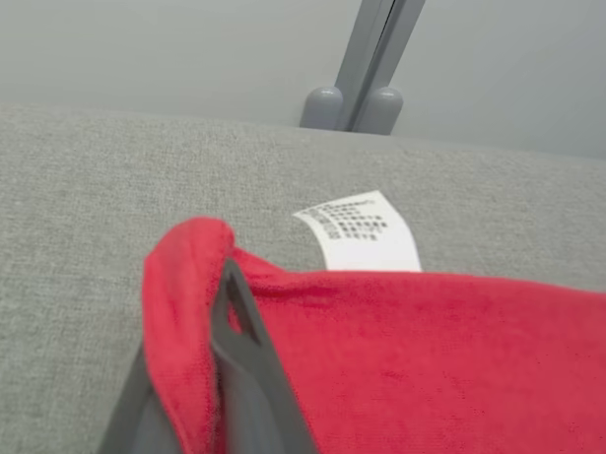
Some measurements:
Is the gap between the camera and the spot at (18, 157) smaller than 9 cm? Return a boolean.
false
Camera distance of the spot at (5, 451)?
Its depth is about 10.9 cm.
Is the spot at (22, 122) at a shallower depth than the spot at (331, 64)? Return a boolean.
true
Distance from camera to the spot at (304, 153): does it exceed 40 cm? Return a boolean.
false
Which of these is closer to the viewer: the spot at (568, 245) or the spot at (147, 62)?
It's the spot at (568, 245).
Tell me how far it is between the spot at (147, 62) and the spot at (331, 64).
About 19.7 cm.
